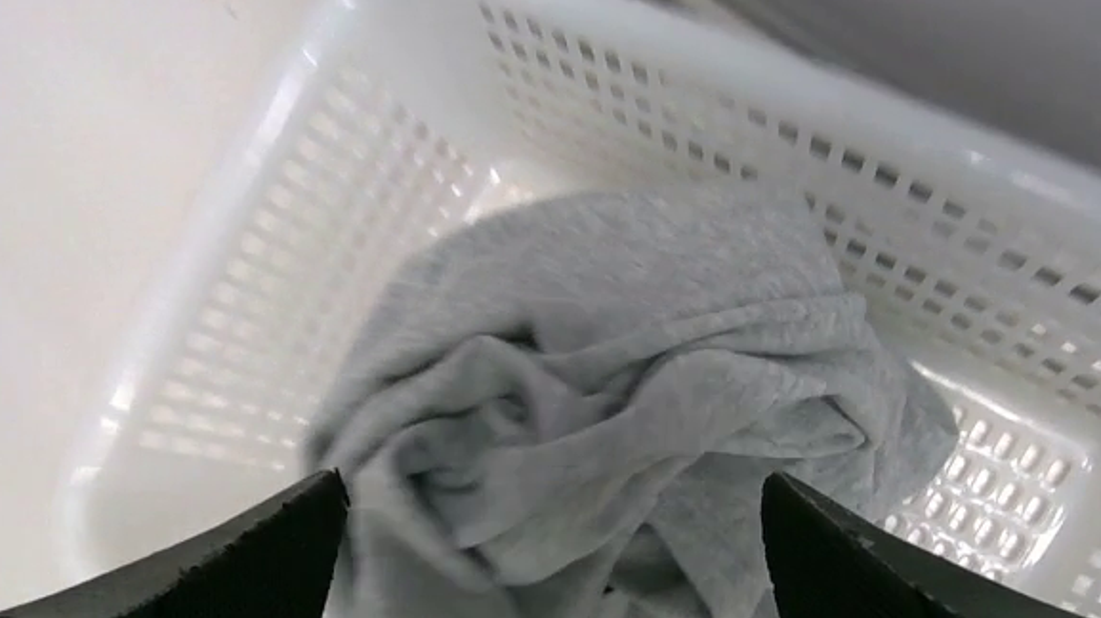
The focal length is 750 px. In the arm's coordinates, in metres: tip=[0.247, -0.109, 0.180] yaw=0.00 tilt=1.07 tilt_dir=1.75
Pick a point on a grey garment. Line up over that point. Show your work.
Grey garment: pixel (605, 489)
Going straight down, the gripper lands at: (567, 483)
Offset right in the image ≈ 0.008 m
Offset up in the image ≈ -0.001 m
Image right, in the arm's axes = (cos(yaw), sin(yaw)) = (cos(0.00), sin(0.00)) = (1.000, 0.000)
Image up, in the arm's axes = (-sin(yaw), cos(yaw)) = (0.000, 1.000)
Move = offset right · image right + offset up · image up = 0.008 · (1.000, 0.000) + (-0.001) · (0.000, 1.000) = (0.008, -0.001) m
New position = tip + move = (0.247, -0.109) + (0.008, -0.001) = (0.255, -0.110) m
Distance to move = √(0.008² + (-0.001)²) = 0.008 m
Lined up before the move (within 0.02 m)? 0.008 < 0.02, so yes
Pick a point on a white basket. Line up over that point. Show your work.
White basket: pixel (758, 126)
Going straight down, the gripper lands at: (567, 483)
Offset right in the image ≈ 0.041 m
Offset up in the image ≈ 0.114 m
Image right, in the arm's axes = (cos(yaw), sin(yaw)) = (cos(0.00), sin(0.00)) = (1.000, 0.000)
Image up, in the arm's axes = (-sin(yaw), cos(yaw)) = (0.000, 1.000)
Move = offset right · image right + offset up · image up = 0.041 · (1.000, 0.000) + 0.114 · (0.000, 1.000) = (0.041, 0.114) m
New position = tip + move = (0.247, -0.109) + (0.041, 0.114) = (0.288, 0.005) m
Distance to move = √(0.041² + 0.114²) = 0.121 m
Lined up before the move (within 0.02 m)? 0.121 ≥ 0.02, so no
